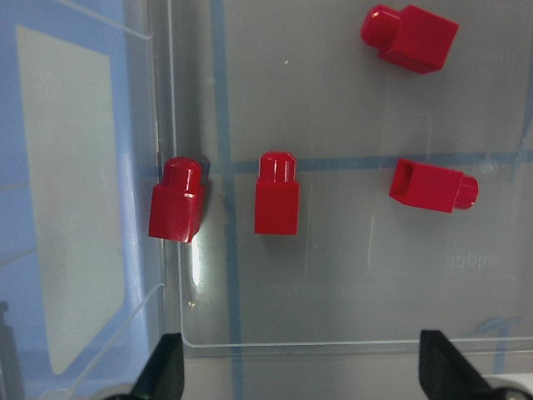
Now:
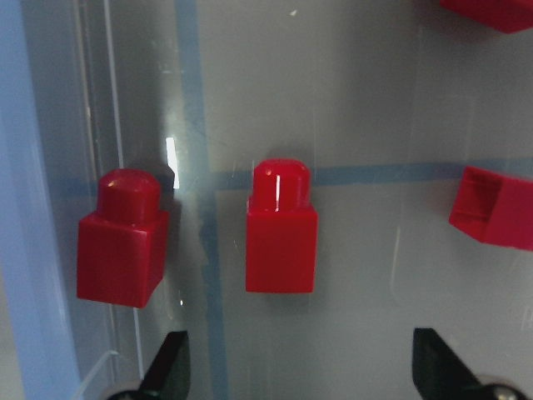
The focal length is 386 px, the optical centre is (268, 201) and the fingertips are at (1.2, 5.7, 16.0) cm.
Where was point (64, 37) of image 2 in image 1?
[145, 76]
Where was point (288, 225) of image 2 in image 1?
[281, 191]
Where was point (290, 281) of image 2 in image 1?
[282, 226]
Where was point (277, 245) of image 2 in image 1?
[274, 203]
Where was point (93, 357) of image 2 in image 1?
[151, 283]
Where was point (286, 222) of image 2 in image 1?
[279, 189]
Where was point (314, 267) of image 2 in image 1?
[297, 218]
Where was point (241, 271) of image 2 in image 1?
[251, 224]
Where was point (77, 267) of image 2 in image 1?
[150, 217]
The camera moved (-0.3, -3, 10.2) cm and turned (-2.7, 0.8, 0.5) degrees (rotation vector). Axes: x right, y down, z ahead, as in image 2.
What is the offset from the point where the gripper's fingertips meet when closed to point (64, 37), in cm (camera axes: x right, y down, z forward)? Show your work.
Same point in image 1: (145, 76)
Lens distortion: small
With the camera's turn undone = (145, 76) rotated by (2.7, -0.8, -0.5) degrees = (136, 56)
Shift in x = 136 - 64 = 72 px
Pixels from centre = 136 - 268 = -132 px
Depth = (focal length × move right - pixels from centre × move ahead) / shift = (386 × (-0.3) - (-132) × 10.2) / 72 = (-115.8 - (-1346.4)) / 72 = 1230.6 / 72 = 17.1 cm
Right of the camera = (x - centre x) × depth / focal length = (64 - 268) × 17.1 / 386 = -9.0 cm
Down from the camera = (y - centre y) × depth / focal length = (37 - 201) × 17.1 / 386 = -7.3 cm
From the fingertips = (right, down, depth) - fingertips = (-9.0, -7.3, 17.1) - (1.2, 5.7, 16.0) = (-10.2, -13.0, 1.1) cm
Would closing now pinch that exact spot? no
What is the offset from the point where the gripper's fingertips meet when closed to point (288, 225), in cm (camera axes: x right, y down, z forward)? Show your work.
Same point in image 1: (281, 191)
Lens distortion: small
With the camera's turn undone = (281, 191) rotated by (2.7, -0.8, -0.5) degrees = (275, 173)
Shift in y = 173 - 225 = -52 px
Pixels from centre = 173 - 201 = -28 px
Depth = (focal length × move down - pixels from centre × move ahead) / shift = (386 × (-3) - (-28) × 10.2) / (-52) = (-1158 - (-285.6)) / (-52) = -872.4 / (-52) = 16.8 cm
Right of the camera = (x - centre x) × depth / focal length = (288 - 268) × 16.8 / 386 = 0.9 cm
Down from the camera = (y - centre y) × depth / focal length = (225 - 201) × 16.8 / 386 = 1.0 cm
From the fingertips = (right, down, depth) - fingertips = (0.9, 1.0, 16.8) - (1.2, 5.7, 16.0) = (-0.3, -4.7, 0.8) cm
Would closing now pinch that exact spot? no
